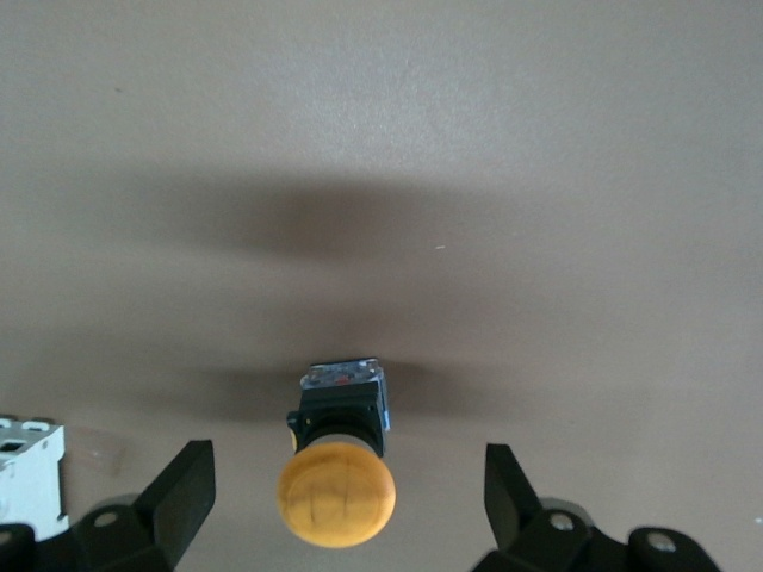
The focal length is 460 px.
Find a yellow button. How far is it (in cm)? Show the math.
Position in the image: (335, 485)
Opposite edges: (278, 495), (395, 495)
Apparent size = 395 − 278 = 117 px
Physical size ≈ 3.7 cm
Distance from the camera = focal length × physical size / apparent size = 460 × 3.7 / 117 = 14.5 cm
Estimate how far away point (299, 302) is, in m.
0.210
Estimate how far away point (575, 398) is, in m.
0.228
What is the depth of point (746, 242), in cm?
21.2
